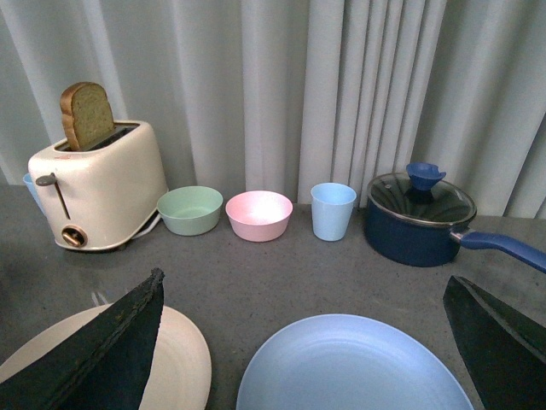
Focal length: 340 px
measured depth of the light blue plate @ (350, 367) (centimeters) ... 37
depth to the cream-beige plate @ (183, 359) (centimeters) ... 37
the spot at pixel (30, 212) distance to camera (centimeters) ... 65
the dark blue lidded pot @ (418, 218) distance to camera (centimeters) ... 49
